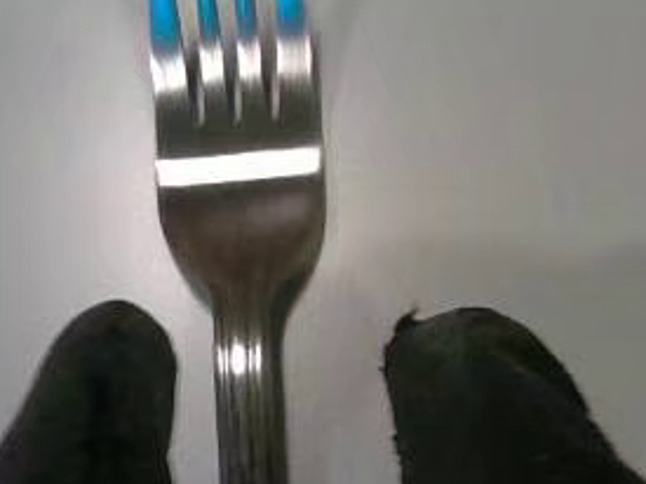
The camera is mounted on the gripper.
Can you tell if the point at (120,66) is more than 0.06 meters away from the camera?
yes
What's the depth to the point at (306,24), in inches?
5.4 inches from the camera.
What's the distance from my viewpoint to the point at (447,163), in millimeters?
I'd say 134 millimeters.
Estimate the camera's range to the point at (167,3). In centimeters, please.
That's 13.8 centimeters.
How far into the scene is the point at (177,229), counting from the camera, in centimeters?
Approximately 13.1 centimeters.
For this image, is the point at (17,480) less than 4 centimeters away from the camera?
no
